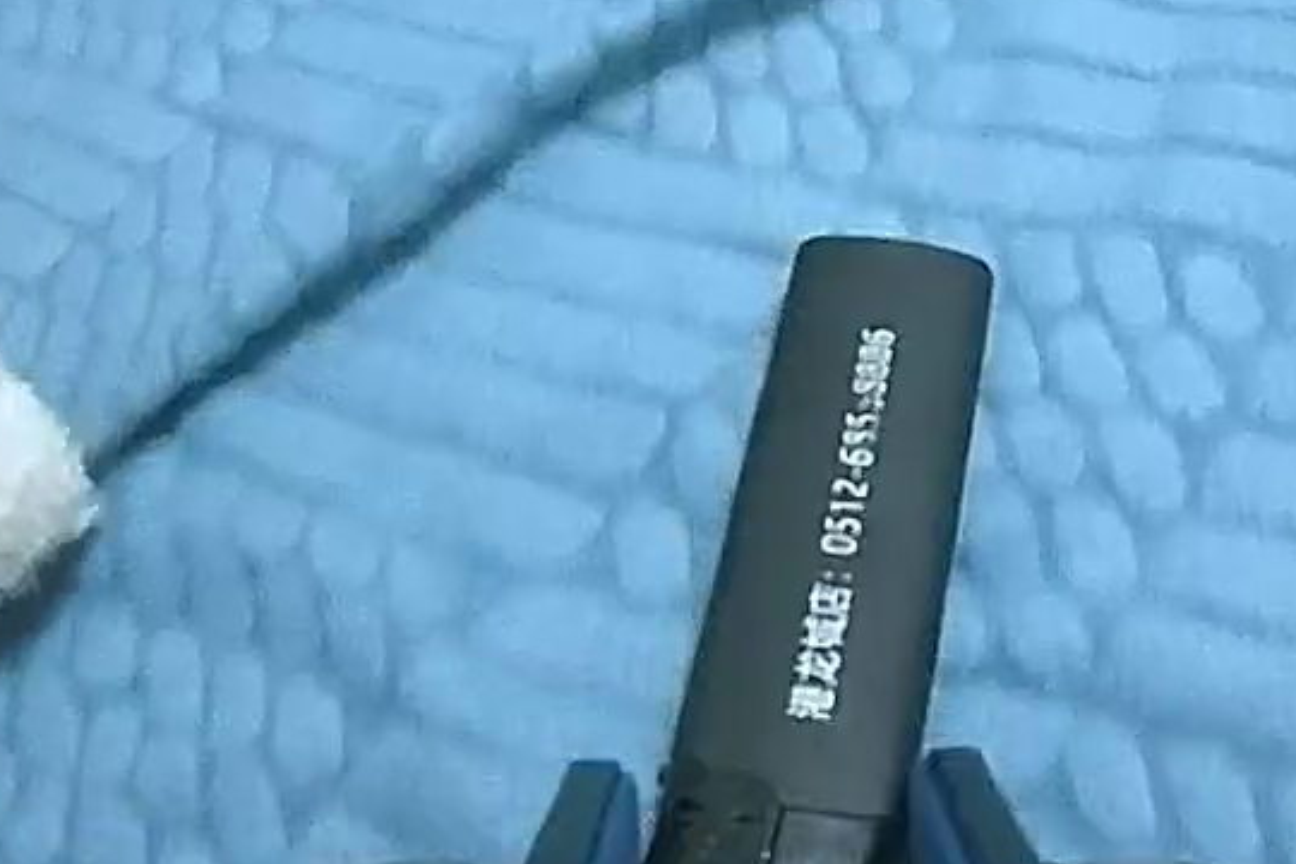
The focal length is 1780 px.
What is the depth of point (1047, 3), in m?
0.241
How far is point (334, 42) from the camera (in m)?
0.264
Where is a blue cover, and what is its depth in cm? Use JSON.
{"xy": [687, 22], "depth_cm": 25.0}
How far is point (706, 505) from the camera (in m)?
0.206
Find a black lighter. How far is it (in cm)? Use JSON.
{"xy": [831, 550], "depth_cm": 18.1}
